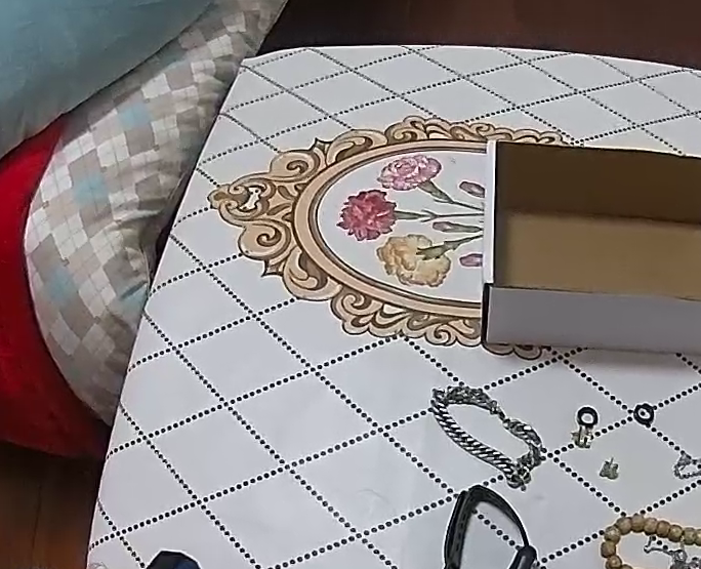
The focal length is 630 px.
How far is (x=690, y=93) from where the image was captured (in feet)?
1.697

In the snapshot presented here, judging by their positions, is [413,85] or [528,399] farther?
[413,85]

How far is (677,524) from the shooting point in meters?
0.320

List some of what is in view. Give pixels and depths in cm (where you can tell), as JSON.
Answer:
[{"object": "bed", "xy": [127, 160], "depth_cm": 54.2}, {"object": "printed floral medallion", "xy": [354, 230], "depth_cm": 47.5}, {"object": "black smart band", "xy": [490, 565]}, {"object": "silver chain bracelet", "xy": [490, 436]}, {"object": "open cardboard box", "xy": [619, 249], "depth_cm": 42.9}, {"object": "wooden bead bracelet", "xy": [672, 552]}]

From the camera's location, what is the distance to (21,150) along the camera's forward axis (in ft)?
1.654

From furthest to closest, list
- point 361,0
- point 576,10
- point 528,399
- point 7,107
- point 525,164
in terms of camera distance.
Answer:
point 361,0 > point 576,10 > point 7,107 > point 525,164 > point 528,399

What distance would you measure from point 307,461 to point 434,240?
18.5 cm

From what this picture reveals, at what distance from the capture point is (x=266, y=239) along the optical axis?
0.483m

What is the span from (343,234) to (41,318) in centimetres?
27.4

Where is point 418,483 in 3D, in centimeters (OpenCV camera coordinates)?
(4.0, 11.9, 36.4)

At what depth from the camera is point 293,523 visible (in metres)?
0.362

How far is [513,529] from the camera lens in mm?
339

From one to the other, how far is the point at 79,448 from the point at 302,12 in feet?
3.759

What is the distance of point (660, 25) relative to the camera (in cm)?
127.4

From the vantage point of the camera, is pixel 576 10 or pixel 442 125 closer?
pixel 442 125

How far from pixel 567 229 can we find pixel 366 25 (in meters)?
1.079

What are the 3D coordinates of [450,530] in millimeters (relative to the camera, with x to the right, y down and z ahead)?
(55, 139, 334)

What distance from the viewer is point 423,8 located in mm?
1376
